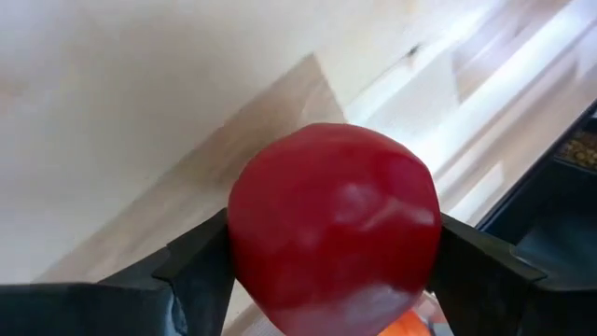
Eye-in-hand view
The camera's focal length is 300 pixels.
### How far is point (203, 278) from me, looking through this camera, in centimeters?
Close to 7.3 cm.

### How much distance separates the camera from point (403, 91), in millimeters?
155 mm.

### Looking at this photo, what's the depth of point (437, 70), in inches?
6.3 in from the camera.

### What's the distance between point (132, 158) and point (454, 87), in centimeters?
Close to 17.1 cm.

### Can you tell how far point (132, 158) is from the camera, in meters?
Roughly 0.101 m from the viewpoint.

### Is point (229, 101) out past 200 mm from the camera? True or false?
false

